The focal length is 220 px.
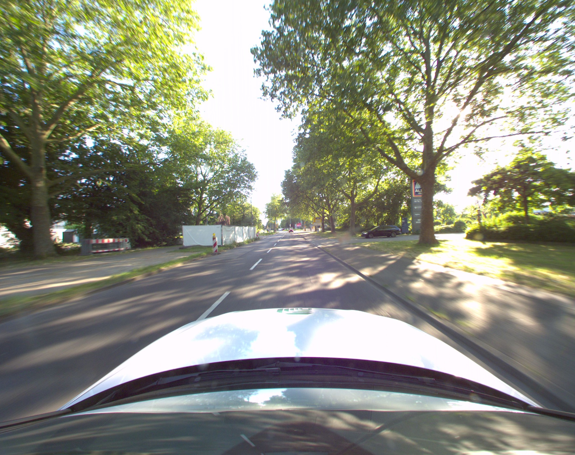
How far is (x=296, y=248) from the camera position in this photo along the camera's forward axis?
58.7 feet

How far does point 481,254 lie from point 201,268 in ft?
42.0

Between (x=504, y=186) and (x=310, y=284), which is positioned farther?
(x=504, y=186)

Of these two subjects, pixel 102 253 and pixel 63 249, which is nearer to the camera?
pixel 102 253

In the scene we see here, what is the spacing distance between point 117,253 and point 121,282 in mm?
11894

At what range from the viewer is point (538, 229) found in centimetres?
1385

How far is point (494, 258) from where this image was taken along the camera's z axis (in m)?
8.73

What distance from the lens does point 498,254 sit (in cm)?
1006

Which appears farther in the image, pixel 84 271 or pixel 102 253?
pixel 102 253

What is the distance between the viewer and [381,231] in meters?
25.6

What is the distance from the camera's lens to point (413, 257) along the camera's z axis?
10.0m

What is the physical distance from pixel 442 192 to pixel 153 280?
114 feet

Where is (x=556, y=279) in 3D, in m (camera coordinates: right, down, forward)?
(6.46, 1.29, 5.25)

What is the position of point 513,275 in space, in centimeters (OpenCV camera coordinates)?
(602, 131, 583)

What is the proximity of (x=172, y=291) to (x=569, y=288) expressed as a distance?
957cm

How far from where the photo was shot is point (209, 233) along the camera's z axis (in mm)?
18772

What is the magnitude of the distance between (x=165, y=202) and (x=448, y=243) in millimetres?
26167

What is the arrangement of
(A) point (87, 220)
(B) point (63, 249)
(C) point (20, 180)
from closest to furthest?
(C) point (20, 180)
(B) point (63, 249)
(A) point (87, 220)

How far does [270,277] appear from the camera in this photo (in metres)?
7.58

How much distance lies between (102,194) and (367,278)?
2277 centimetres

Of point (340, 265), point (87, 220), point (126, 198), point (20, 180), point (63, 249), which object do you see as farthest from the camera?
point (126, 198)

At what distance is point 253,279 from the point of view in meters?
7.29

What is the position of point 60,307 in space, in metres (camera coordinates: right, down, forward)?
(-5.34, 1.85, 4.98)
